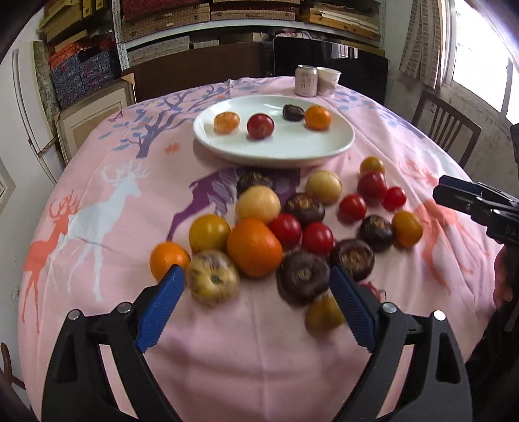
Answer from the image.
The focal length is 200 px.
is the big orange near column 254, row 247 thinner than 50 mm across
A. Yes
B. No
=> A.
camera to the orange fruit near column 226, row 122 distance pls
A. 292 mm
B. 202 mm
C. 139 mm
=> A.
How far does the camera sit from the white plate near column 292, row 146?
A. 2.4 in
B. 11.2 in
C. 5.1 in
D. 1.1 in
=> B.
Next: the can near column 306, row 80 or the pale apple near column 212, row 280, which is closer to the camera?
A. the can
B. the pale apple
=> B.
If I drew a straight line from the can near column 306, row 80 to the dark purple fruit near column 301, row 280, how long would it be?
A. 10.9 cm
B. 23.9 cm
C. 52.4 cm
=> C.
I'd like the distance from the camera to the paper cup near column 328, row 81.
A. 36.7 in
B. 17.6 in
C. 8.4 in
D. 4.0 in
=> B.
